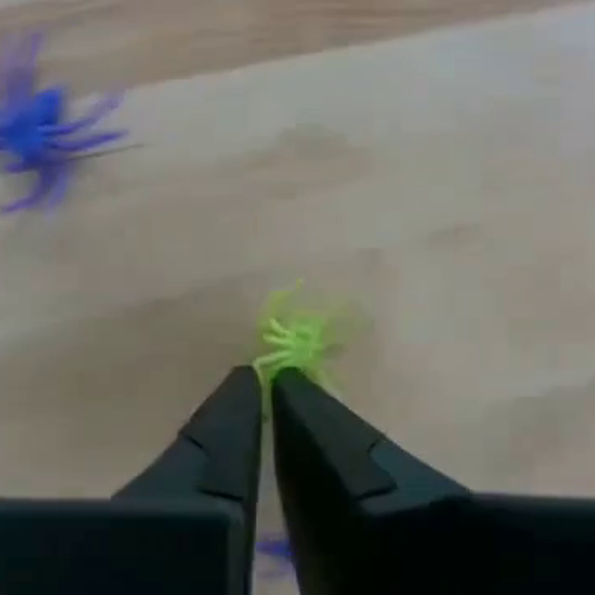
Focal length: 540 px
1. Suppose the green spider at x=299, y=337 and the purple spider at x=27, y=123 trade spots. Would the green spider at x=299, y=337 then be the one farther left in the image?
yes
2. Were the wrist camera rolled upside down about its lens axis, would the green spider at x=299, y=337 show up to the left or right of the purple spider at x=27, y=123?
left
